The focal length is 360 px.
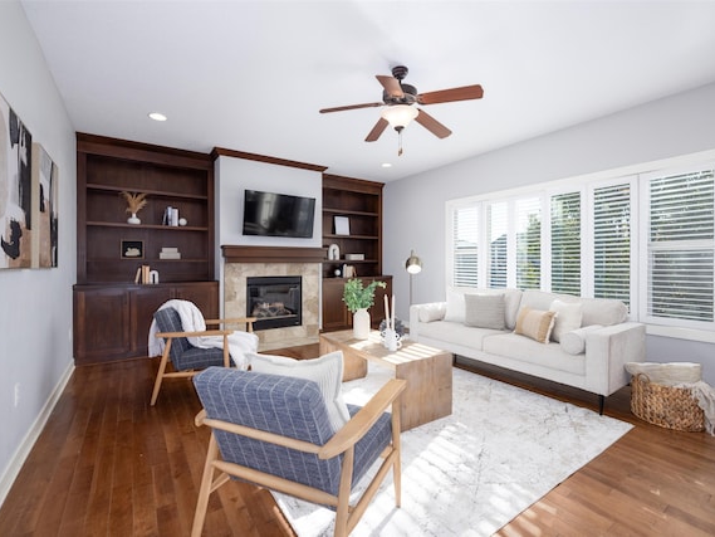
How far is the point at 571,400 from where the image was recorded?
297cm

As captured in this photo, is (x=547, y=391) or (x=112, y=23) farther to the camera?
(x=547, y=391)

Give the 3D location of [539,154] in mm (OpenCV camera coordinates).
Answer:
(2170, -1355, 4195)

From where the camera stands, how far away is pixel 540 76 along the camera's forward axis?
2818mm

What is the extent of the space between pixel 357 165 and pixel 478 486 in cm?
459

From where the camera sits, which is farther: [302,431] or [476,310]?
[476,310]

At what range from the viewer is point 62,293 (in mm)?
3475

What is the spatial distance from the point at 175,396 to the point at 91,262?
102 inches

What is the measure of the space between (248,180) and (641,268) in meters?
4.64

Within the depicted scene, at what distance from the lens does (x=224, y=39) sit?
95.1 inches

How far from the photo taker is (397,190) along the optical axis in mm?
6437

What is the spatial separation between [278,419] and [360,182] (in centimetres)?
566

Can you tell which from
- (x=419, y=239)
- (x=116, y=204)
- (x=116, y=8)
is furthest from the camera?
(x=419, y=239)

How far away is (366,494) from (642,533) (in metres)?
1.22

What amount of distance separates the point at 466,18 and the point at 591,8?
720mm

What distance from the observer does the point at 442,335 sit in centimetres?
401

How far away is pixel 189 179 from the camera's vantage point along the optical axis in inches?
208

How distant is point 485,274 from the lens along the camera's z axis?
4.89 meters

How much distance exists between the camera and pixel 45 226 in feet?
8.50

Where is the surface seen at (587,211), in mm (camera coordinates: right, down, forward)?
(2476, -606, 3779)

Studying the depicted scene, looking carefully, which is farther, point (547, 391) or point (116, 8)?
point (547, 391)

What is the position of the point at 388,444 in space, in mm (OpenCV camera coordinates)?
(153, 840, 1709)

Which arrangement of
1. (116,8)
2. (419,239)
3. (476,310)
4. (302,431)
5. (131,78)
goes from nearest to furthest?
1. (302,431)
2. (116,8)
3. (131,78)
4. (476,310)
5. (419,239)
